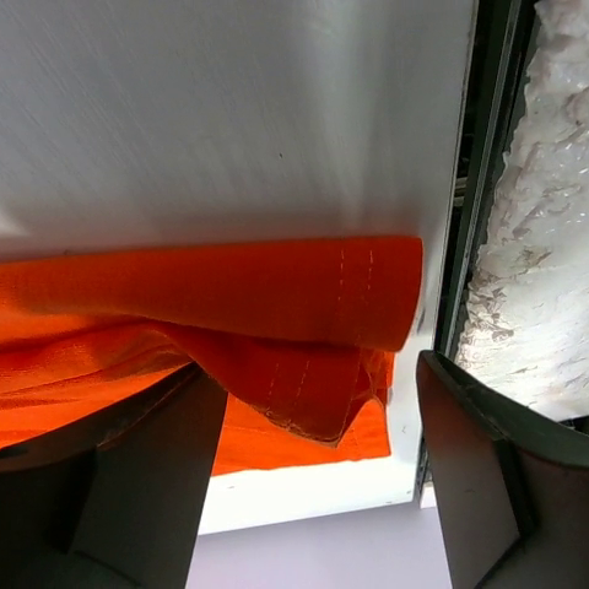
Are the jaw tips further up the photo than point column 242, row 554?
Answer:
Yes.
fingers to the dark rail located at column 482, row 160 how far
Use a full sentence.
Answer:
The distance from the fingertips to the dark rail located at column 482, row 160 is 8.0 centimeters.
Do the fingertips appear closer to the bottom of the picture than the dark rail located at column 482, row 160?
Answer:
Yes.
